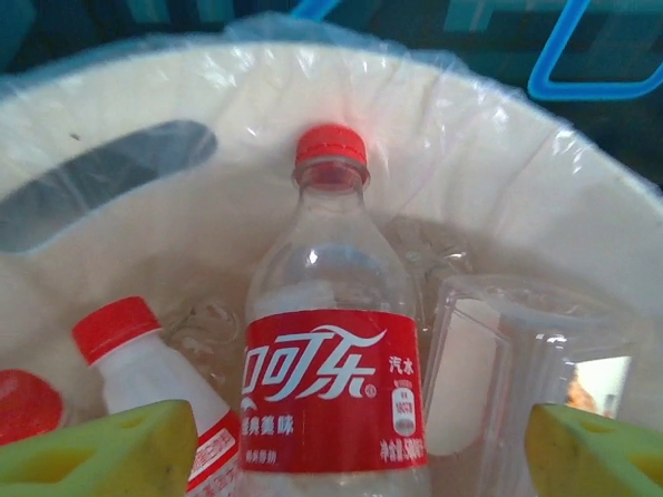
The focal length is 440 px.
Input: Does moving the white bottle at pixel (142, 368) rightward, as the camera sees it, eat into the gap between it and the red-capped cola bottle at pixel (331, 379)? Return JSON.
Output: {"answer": "yes"}
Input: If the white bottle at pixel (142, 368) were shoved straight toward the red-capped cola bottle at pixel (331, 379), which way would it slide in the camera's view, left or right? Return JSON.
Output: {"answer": "right"}
